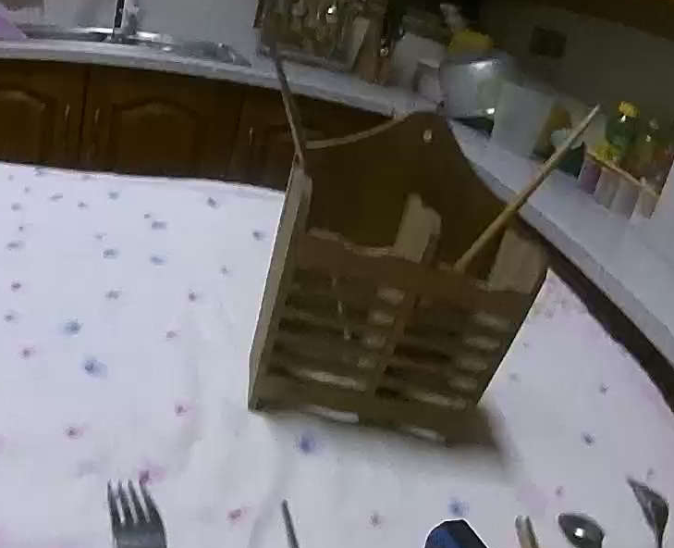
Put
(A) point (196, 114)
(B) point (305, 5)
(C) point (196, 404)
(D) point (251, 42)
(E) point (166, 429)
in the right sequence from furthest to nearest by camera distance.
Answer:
(D) point (251, 42) > (B) point (305, 5) > (A) point (196, 114) > (C) point (196, 404) > (E) point (166, 429)

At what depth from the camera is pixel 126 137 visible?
121.9cm

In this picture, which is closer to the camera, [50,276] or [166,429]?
[166,429]

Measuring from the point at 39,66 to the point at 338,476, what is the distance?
1.16 meters

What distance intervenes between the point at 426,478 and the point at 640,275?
1.902ft

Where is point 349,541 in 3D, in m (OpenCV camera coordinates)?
(0.010, 0.130, 0.261)

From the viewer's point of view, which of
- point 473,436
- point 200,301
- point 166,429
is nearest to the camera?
point 166,429

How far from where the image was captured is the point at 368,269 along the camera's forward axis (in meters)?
0.29

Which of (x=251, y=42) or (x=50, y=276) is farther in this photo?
(x=251, y=42)

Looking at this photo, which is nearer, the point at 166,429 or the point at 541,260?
the point at 166,429

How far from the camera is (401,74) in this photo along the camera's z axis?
6.084 feet

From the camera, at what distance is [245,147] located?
4.322ft

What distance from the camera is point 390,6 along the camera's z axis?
62.36 inches

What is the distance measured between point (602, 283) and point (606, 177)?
0.54 metres

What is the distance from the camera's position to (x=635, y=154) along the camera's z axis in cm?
122.7

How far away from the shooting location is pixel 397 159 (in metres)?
0.34

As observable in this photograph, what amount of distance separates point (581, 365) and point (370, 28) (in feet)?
4.58

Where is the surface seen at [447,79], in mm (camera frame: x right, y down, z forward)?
(309, -512, 1432)

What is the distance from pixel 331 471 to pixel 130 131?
3.657ft

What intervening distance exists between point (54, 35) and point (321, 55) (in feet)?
2.53

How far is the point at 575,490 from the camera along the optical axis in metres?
0.36

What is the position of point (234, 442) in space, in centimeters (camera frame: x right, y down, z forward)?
(-5.4, 9.0, 29.6)

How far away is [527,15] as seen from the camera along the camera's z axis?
1.73 meters
